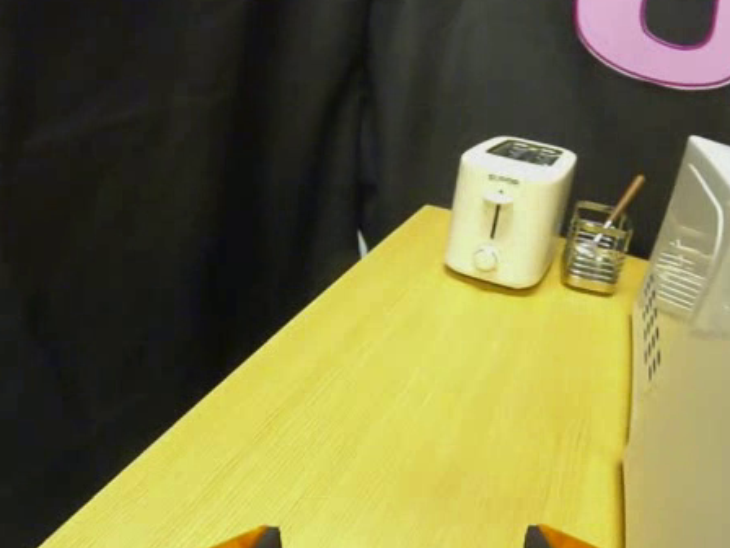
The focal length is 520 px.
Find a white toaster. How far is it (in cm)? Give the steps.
Position in the image: (509, 211)
Opposite edges: (451, 199), (561, 225)
Size in pixels = sqrt((561 - 451)^2 + (225 - 199)^2) = 113 px
True size ≈ 13.5 cm
Distance from the camera = focal length * true size / size in pixels = 520 * 13.5 / 113 = 62.1 cm
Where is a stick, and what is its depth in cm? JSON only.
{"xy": [624, 201], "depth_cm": 68.9}
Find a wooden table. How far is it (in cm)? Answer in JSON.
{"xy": [426, 449], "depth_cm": 38.5}
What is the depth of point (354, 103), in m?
0.790
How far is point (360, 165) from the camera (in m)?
0.861
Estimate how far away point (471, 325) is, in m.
0.547
